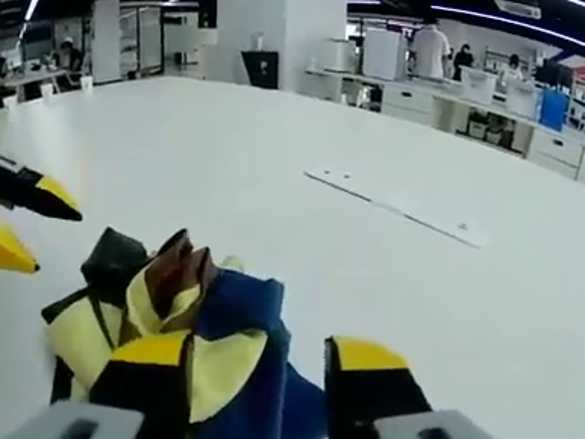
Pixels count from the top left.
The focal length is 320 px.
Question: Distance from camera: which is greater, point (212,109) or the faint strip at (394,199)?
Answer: point (212,109)

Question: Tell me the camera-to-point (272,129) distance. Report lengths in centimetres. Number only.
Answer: 73.6

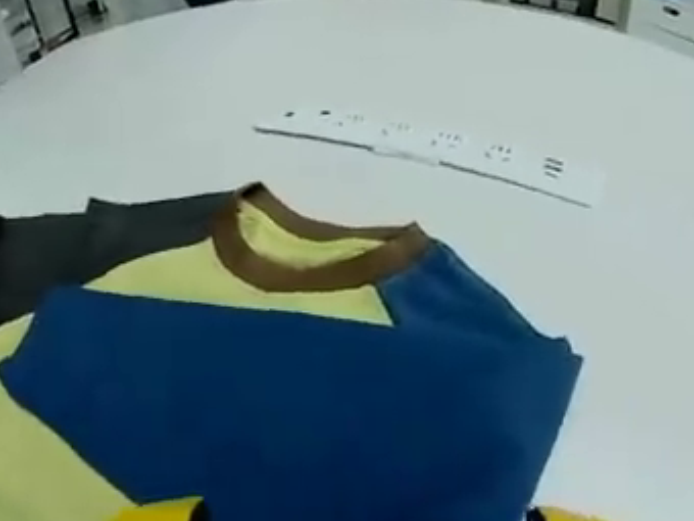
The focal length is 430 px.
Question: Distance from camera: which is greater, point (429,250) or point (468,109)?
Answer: point (468,109)

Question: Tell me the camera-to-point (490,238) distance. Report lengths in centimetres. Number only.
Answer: 24.5

